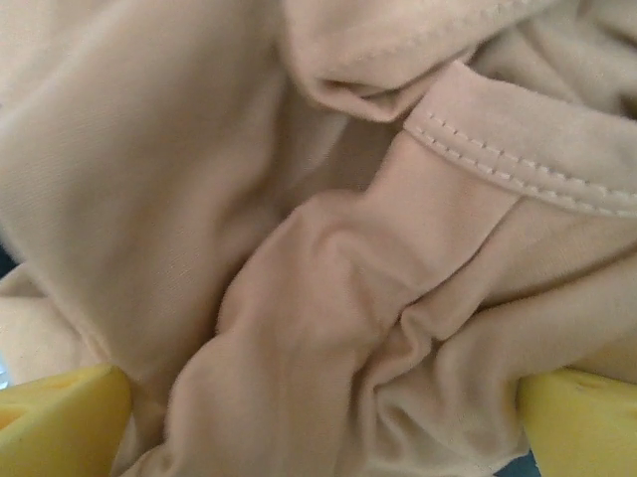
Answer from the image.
what's the real distance point (352, 310) to point (412, 419)
In centimetres, please. Answer in JSON. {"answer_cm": 3.1}
How far into the scene is point (412, 419), counting from the camera (centimetres)? Answer in JSON. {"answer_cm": 9.1}
Give an estimate of the distance between point (242, 412) and point (226, 443). In centimetres, please. Answer in JSON. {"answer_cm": 0.8}
If you stretched a string from point (103, 299) straight to point (456, 325), how long would it be (centimetres)? Answer in JSON. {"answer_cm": 7.6}
Tell me the distance from the camera to point (226, 443). In centimetres, please. Answer in JSON. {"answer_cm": 8.3}
So how far away from us is point (352, 310) in this picture (centimetres)? Answer in JSON. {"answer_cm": 8.4}
